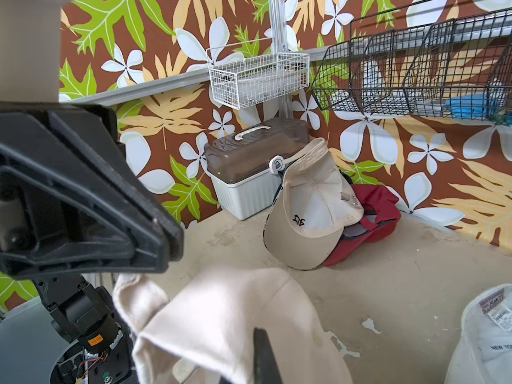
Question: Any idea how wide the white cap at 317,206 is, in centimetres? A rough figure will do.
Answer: about 24 centimetres

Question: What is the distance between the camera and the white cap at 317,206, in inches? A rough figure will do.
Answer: about 24 inches

